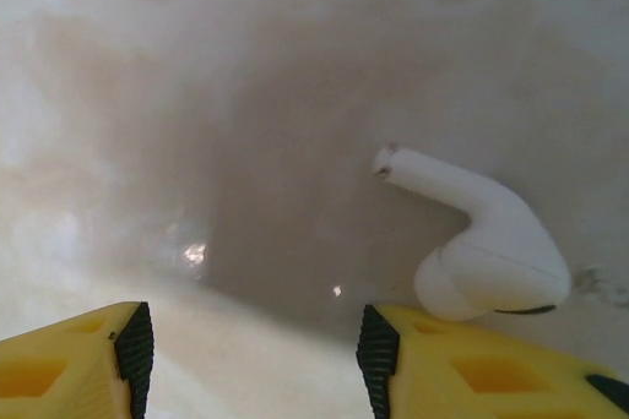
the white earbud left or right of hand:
right
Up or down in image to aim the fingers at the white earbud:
up
